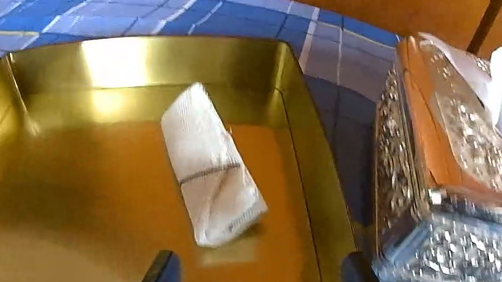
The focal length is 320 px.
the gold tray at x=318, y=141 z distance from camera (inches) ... 7.6
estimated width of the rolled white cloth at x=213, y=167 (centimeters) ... 4.3
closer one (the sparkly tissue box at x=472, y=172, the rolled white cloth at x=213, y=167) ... sparkly tissue box
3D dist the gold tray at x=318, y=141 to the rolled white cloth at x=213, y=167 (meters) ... 0.066
